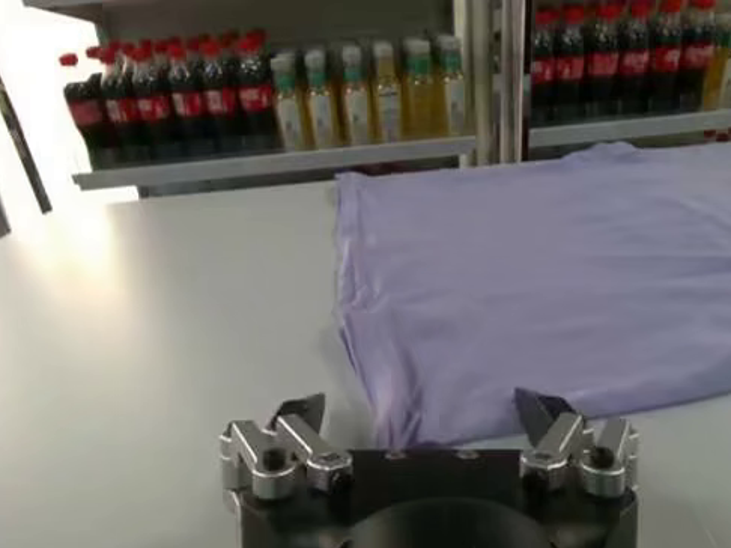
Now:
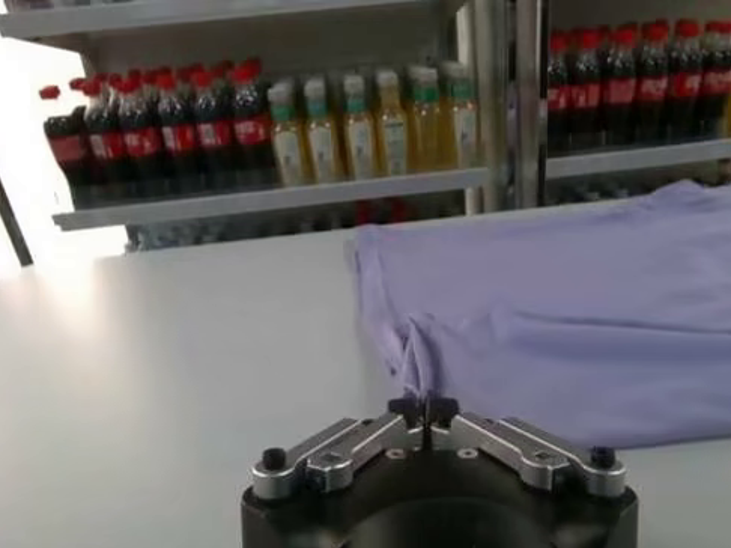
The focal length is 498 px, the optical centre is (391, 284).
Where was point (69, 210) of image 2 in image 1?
[87, 170]
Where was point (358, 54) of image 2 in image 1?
[359, 27]
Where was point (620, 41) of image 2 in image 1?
[605, 16]
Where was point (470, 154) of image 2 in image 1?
[459, 123]
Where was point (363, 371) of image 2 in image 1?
[335, 279]
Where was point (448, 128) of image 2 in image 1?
[440, 98]
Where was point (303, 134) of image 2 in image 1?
[303, 102]
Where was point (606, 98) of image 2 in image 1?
[590, 71]
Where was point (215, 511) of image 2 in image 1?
[220, 358]
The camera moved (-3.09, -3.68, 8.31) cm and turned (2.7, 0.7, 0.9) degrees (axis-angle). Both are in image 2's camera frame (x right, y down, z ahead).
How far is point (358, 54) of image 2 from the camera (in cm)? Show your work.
In image 1: (359, 27)
Lens distortion: small
With the camera's turn undone = (359, 27) rotated by (-2.7, -0.7, -0.9) degrees = (350, 56)
Disparity in x = 350 − 358 = -8 px, too small to triangulate
Depth by eye ≈ 124.2 cm
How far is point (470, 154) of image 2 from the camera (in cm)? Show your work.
In image 1: (459, 123)
Lens distortion: small
With the camera's turn undone = (459, 123) rotated by (-2.7, -0.7, -0.9) degrees = (450, 148)
Disparity in x = 450 − 470 = -20 px
Pixels from centre = 450 − 391 = 59 px
Depth = (focal length × move right − pixels from centre × move ahead) / disparity = (498 × (-3.09) − 59 × 8.31) / (-20) = (-1538.82 − 490.29) / (-20) = -2029.11 / (-20) = 101.5 cm
